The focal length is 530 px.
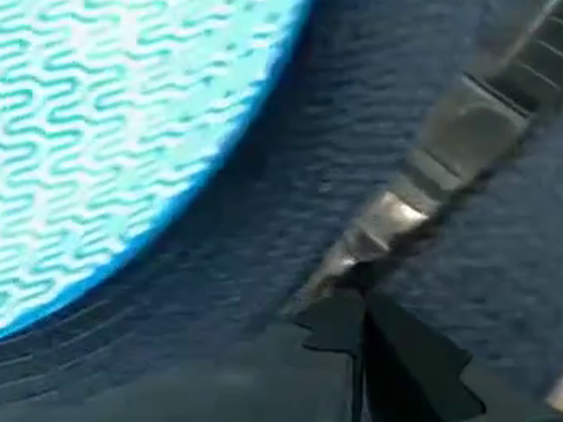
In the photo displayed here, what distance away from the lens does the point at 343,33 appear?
0.405 ft

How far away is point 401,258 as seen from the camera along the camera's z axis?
111mm

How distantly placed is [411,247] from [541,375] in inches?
1.43

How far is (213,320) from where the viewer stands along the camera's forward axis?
12.2cm

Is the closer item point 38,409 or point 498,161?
point 498,161

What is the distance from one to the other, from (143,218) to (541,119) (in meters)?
0.084

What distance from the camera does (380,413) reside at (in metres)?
0.087

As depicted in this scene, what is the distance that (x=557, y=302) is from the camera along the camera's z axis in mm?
102

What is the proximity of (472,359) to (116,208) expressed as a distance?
3.06 inches

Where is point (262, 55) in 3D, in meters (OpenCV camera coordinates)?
(-0.004, -0.031, 0.108)

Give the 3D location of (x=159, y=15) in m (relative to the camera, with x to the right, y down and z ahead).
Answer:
(-0.029, -0.046, 0.129)

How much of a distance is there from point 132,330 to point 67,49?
0.231 ft

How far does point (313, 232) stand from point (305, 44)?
45mm

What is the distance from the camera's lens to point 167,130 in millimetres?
116

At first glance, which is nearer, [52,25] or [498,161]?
[498,161]

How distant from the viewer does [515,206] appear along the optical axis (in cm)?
10.7

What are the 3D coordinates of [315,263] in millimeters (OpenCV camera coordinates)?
(8, 12, 115)

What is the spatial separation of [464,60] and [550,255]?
0.046 metres

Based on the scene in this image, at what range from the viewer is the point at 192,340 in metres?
0.122

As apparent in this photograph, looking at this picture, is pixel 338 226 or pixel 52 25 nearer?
pixel 338 226

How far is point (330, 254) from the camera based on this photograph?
0.376 feet
